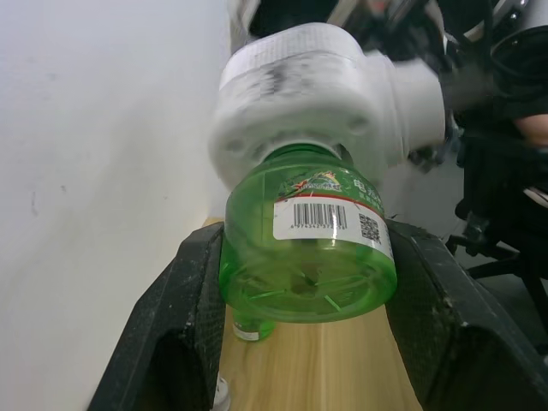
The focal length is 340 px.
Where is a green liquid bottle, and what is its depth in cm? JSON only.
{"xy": [306, 257], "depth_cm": 6.7}
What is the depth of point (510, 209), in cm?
90.7
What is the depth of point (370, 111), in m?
0.09
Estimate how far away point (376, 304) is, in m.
0.08
